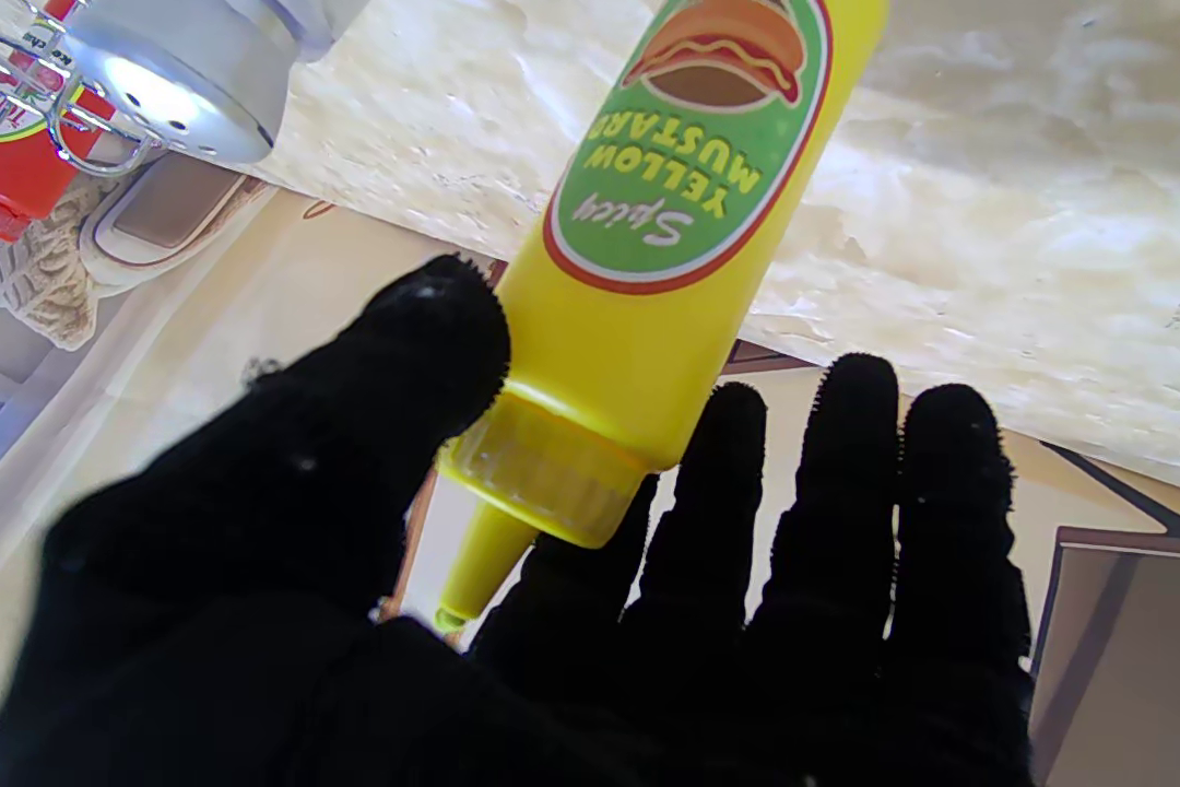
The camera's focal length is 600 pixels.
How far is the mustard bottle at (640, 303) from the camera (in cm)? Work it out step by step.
Real size ≈ 4.3 cm
Opposite edges: (524, 248), (731, 346)
Size in pixels = sqrt((731 - 524)^2 + (346 - 248)^2) = 229 px
Depth = focal length * real size / size in pixels = 600 * 4.3 / 229 = 11.3 cm
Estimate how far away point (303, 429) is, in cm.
6.4
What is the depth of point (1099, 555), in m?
0.329
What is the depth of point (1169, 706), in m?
0.309
